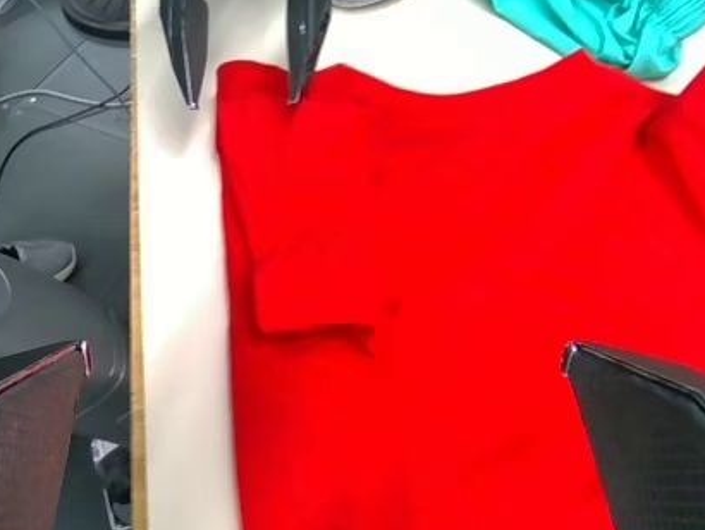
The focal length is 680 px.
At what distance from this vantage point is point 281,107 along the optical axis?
12.73 inches

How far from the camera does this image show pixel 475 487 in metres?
0.227

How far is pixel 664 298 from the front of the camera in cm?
27.6

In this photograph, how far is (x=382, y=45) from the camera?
14.67 inches

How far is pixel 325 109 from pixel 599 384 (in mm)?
253

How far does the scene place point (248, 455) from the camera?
0.746ft

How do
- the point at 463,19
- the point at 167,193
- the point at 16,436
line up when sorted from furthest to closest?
the point at 463,19 → the point at 167,193 → the point at 16,436

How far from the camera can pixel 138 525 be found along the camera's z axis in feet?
0.700

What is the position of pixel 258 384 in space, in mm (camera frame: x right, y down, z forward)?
(-34, 43, 242)

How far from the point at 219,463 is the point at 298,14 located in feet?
0.625

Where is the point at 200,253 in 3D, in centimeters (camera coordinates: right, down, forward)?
(-6.3, -0.5, 27.6)

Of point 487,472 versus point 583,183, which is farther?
point 583,183

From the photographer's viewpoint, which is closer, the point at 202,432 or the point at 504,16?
the point at 202,432

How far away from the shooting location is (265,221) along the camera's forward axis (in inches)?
11.16

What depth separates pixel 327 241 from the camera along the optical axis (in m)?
0.280

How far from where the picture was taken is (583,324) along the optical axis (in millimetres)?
269

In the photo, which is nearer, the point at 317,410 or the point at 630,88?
the point at 317,410

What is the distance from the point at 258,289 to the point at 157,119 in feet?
0.370

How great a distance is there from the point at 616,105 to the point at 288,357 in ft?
0.691

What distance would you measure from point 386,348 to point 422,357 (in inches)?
0.54

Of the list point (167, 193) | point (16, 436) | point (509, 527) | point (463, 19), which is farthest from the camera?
point (463, 19)

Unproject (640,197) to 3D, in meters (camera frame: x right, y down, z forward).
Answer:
(0.127, -0.030, 0.311)

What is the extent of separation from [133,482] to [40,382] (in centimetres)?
15.5
